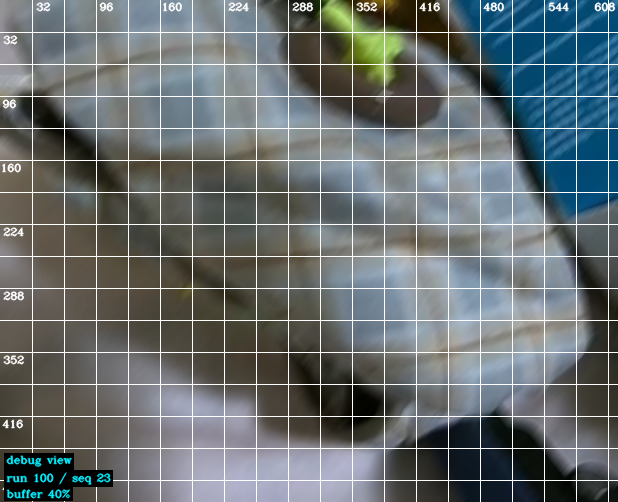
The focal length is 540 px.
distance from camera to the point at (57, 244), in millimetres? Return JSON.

{"value_mm": 129}

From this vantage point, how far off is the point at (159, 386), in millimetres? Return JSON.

{"value_mm": 113}

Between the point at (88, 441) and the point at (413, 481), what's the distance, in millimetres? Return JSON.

{"value_mm": 71}

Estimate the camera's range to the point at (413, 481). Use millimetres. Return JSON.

{"value_mm": 110}

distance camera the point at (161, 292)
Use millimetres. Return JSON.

{"value_mm": 126}

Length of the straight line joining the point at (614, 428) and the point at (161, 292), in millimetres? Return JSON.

{"value_mm": 126}

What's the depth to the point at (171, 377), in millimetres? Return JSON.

{"value_mm": 115}

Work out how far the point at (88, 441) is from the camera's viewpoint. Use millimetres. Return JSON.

{"value_mm": 103}

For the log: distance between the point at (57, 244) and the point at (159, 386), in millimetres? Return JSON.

{"value_mm": 48}

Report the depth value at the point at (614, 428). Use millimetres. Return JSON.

{"value_mm": 124}

